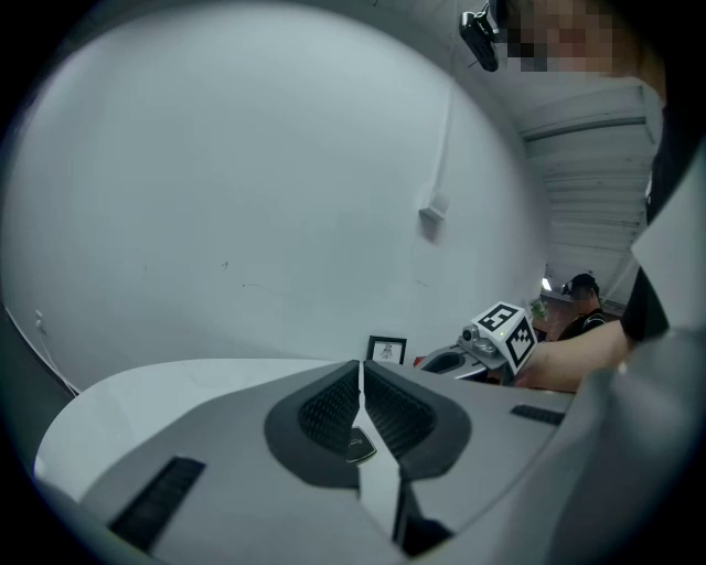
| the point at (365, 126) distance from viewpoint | 39.4 cm. |
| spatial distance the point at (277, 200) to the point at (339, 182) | 16.8 cm. |
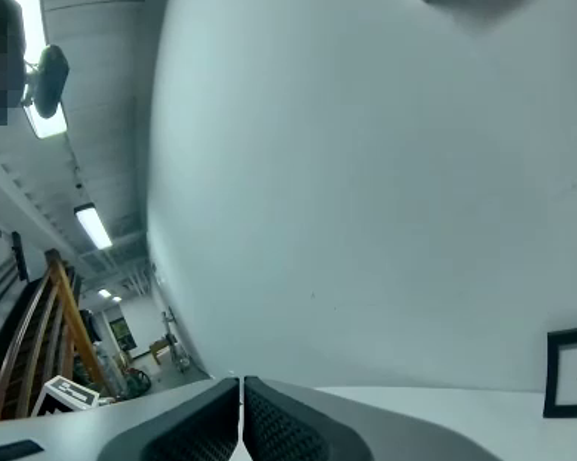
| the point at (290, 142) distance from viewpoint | 46.9 cm. |
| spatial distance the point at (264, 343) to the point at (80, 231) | 301.3 cm. |
